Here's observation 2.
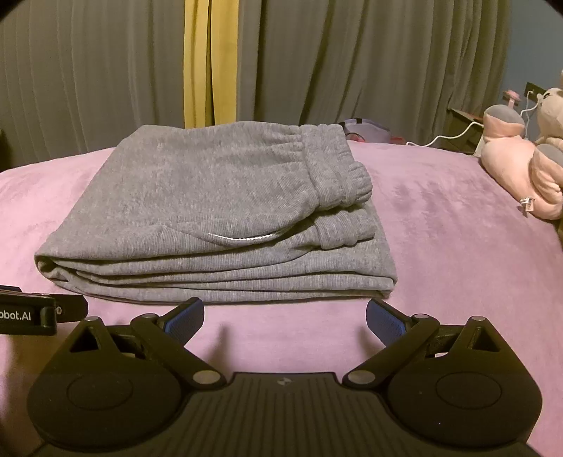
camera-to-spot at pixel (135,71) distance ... 75.0 cm
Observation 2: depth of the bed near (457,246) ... 25.1 cm
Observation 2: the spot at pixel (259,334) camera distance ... 18.0 cm
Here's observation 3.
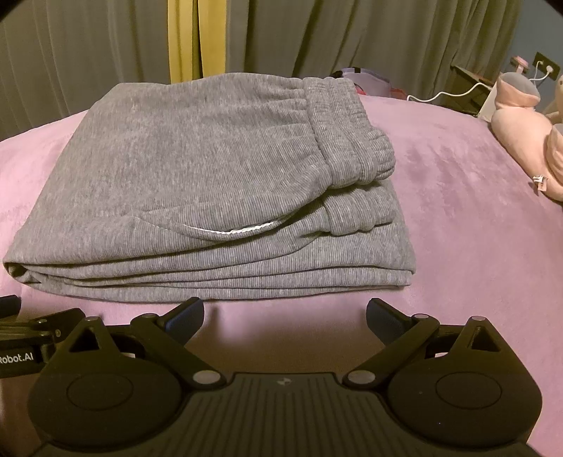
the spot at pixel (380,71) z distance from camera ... 92.1 cm
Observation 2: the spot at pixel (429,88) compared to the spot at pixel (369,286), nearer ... the spot at pixel (369,286)
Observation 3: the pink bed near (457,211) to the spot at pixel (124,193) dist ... 30.3 cm
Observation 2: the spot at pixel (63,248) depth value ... 16.0 cm
